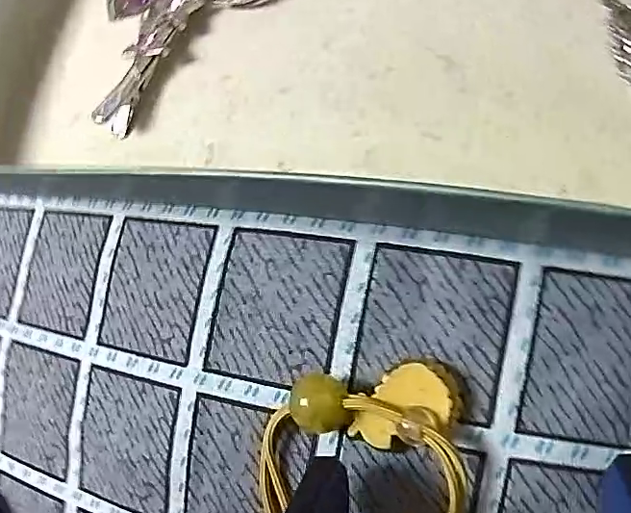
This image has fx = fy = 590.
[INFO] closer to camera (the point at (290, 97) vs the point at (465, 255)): The point at (465, 255)
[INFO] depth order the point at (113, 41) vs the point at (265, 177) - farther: The point at (113, 41)
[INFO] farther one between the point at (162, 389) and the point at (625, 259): The point at (162, 389)
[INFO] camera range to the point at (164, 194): 0.16 m
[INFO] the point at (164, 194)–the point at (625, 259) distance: 0.12 m
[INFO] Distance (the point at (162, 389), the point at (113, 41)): 0.12 m
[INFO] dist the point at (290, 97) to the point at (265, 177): 0.03 m
